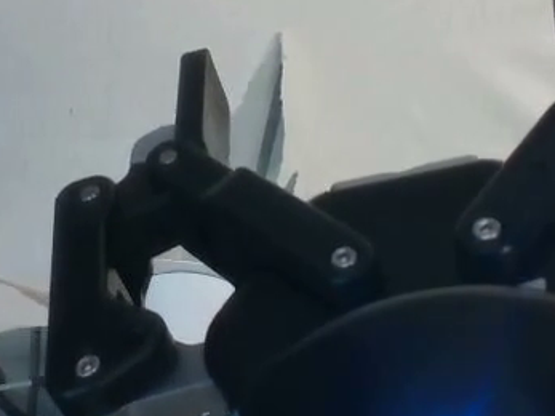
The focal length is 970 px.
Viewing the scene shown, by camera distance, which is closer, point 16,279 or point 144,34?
point 144,34

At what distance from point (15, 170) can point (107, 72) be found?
0.12 metres

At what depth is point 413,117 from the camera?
0.70 metres

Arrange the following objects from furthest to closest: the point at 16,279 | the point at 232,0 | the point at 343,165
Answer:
the point at 16,279 > the point at 343,165 > the point at 232,0

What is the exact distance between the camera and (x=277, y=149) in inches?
27.86

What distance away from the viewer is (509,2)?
0.64 metres

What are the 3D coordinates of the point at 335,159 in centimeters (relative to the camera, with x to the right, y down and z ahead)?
(4.3, -3.6, 72.6)

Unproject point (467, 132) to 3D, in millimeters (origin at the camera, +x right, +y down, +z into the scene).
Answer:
(139, -56, 714)

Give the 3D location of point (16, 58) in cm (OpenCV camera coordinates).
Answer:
(-17.7, -10.2, 65.4)

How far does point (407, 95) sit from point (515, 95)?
0.08 metres

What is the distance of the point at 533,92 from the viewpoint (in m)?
0.69

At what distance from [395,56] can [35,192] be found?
0.29m

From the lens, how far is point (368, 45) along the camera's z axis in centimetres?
66.1

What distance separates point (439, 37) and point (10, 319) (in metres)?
0.42

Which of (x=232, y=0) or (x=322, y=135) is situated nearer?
(x=232, y=0)

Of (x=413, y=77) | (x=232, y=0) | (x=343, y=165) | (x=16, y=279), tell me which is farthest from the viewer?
(x=16, y=279)

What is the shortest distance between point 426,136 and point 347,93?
0.07 m

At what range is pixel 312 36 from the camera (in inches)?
25.71

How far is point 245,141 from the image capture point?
71.2 centimetres

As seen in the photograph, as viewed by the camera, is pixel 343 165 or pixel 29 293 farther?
pixel 29 293

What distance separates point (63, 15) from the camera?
2.077ft

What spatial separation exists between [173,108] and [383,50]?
153 mm

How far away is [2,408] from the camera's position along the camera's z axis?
906 mm
